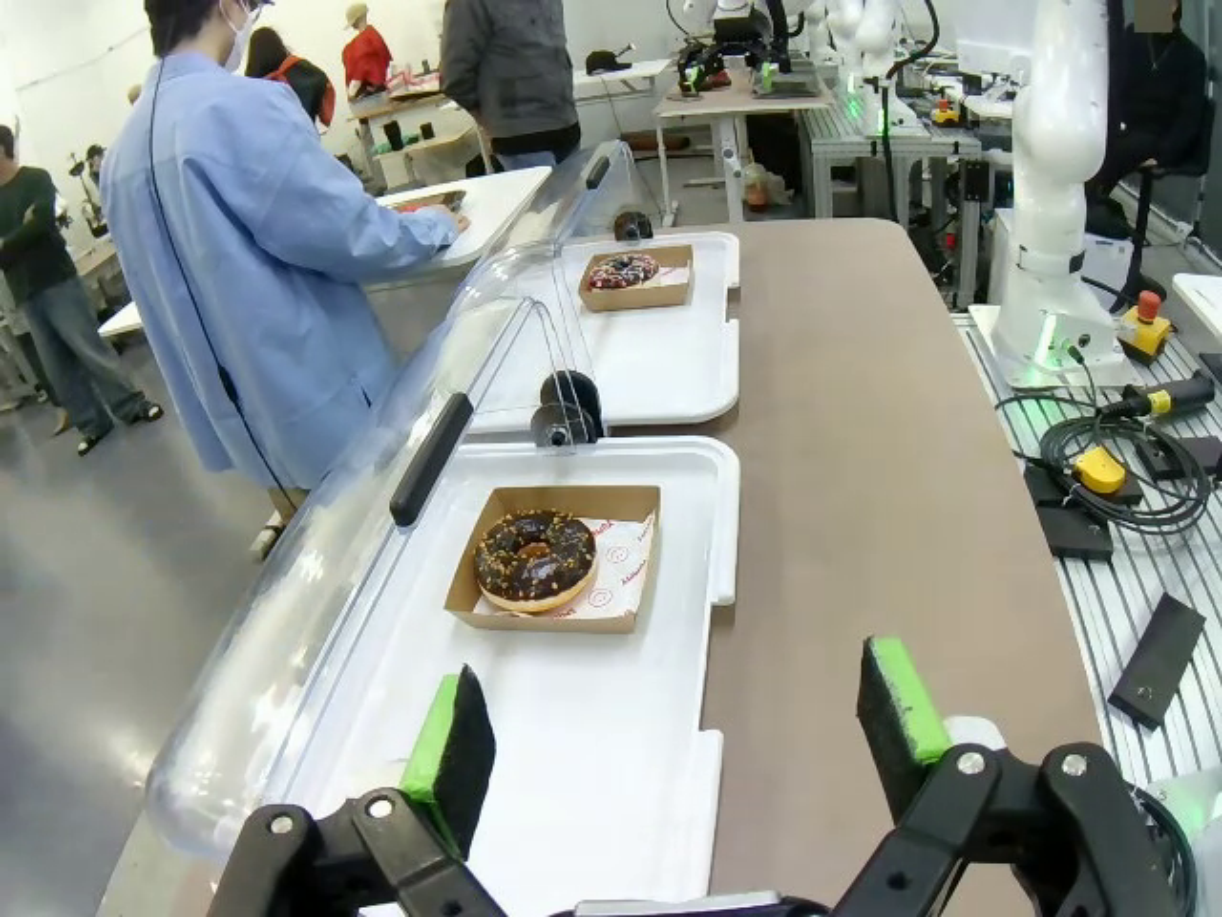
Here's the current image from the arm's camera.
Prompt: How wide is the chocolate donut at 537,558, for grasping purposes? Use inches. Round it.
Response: roughly 3 inches

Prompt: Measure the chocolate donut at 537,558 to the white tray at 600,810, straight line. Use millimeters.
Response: Just about 199 millimeters.

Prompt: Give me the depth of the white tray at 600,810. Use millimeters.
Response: About 372 millimeters.

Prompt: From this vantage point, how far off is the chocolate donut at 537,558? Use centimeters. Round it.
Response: Approximately 51 centimeters.

